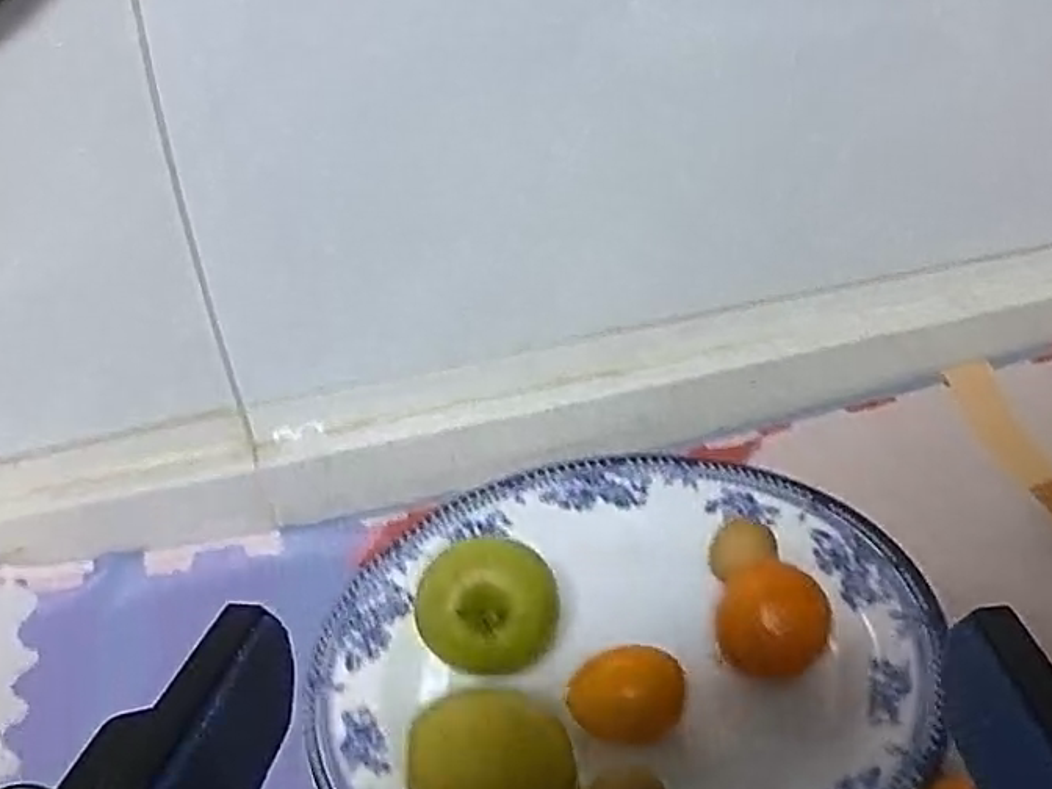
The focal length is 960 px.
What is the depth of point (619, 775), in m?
0.260
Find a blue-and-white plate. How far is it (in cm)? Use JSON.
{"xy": [788, 777], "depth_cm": 27.6}
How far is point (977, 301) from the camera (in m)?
0.436
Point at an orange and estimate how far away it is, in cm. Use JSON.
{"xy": [770, 614], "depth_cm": 29.8}
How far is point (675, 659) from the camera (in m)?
0.296
